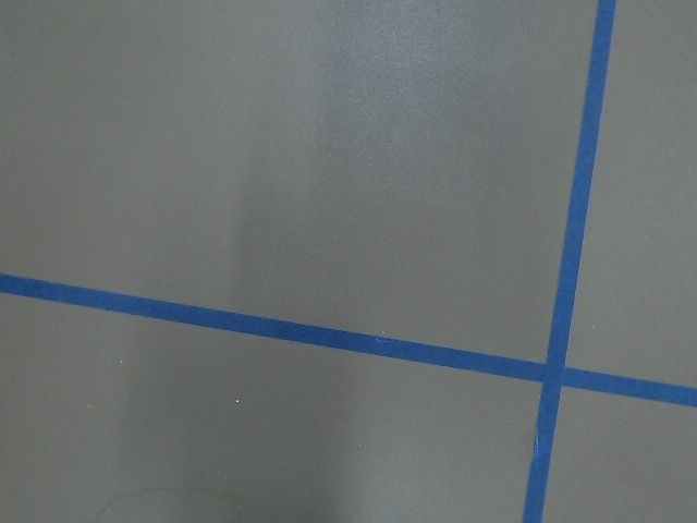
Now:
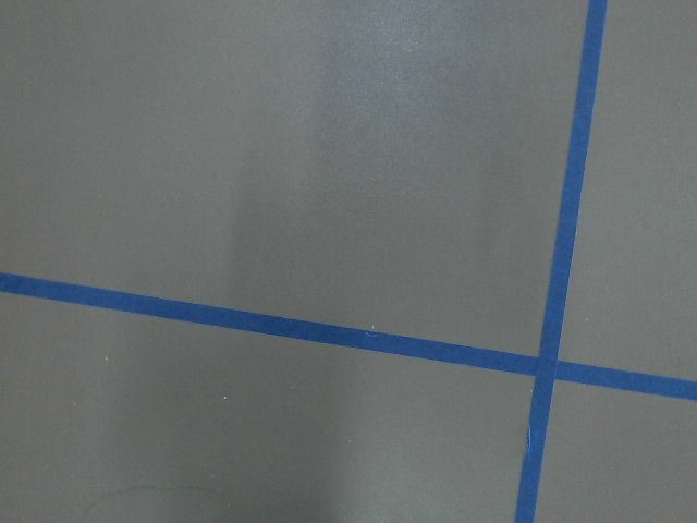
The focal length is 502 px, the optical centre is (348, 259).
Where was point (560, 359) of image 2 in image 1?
[567, 365]
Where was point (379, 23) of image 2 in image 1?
[390, 34]
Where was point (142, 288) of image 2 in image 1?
[155, 292]
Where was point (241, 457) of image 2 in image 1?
[251, 460]
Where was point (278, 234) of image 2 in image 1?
[290, 241]
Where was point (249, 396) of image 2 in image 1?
[261, 399]
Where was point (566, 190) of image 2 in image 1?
[574, 199]
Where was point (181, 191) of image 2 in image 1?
[195, 197]
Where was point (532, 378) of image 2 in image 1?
[539, 384]
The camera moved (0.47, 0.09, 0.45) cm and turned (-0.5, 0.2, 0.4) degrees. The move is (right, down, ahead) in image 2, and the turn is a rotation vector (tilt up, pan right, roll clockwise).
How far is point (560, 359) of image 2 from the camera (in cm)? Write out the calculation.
Same point in image 1: (567, 365)
Lens distortion: small
Without the rotation = (567, 365) rotated by (0.5, -0.2, -0.4) degrees = (565, 359)
Disparity in x = 565 - 560 = 5 px, too small to triangulate
Depth ≈ 26.9 cm
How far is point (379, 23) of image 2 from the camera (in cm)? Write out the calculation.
Same point in image 1: (390, 34)
Lens distortion: small
Without the rotation = (390, 34) rotated by (0.5, -0.2, -0.4) degrees = (387, 28)
Disparity in x = 387 - 379 = 8 px, too small to triangulate
Depth ≈ 27.4 cm
